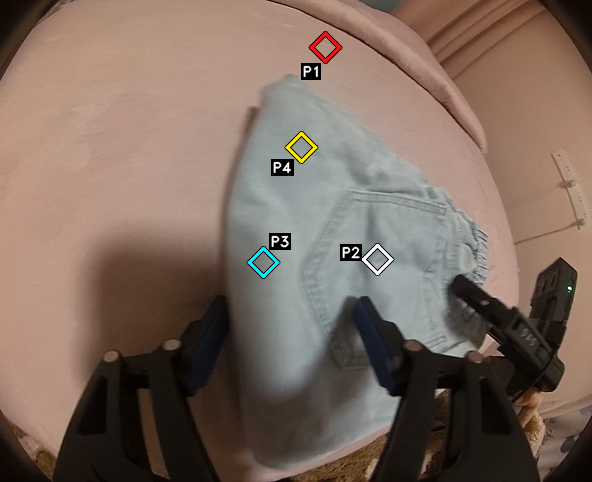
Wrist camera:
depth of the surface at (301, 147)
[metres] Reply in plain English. I'd estimate 0.121 m.
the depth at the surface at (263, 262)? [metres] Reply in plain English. 0.102 m.
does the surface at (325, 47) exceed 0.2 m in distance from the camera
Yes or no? Yes
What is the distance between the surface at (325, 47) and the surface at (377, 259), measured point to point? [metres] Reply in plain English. Around 0.363 m.
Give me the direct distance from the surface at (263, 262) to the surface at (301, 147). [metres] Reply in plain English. Roughly 0.068 m in a straight line.
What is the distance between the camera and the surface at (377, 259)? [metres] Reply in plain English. Close to 0.128 m.
